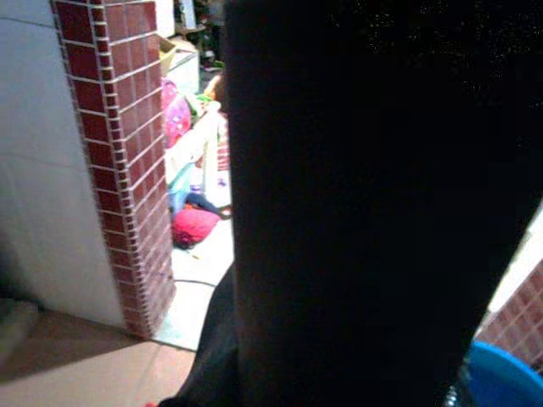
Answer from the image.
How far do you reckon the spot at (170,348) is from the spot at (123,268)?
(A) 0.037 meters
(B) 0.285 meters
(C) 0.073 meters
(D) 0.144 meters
B
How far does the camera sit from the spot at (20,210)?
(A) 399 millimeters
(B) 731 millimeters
B
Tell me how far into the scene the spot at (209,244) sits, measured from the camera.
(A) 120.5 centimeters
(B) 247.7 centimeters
A
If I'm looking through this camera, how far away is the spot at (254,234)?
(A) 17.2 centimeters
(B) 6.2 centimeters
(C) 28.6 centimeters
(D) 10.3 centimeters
B
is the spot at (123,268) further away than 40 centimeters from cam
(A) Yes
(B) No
A
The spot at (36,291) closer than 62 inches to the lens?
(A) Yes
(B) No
A
